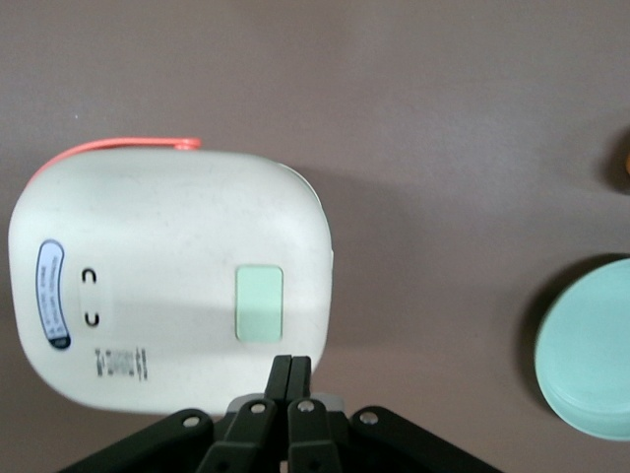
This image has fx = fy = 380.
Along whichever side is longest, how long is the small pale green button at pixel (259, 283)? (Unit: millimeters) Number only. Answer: 44
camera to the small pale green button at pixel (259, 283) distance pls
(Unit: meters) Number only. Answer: 0.21
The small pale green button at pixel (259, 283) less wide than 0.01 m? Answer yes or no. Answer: no
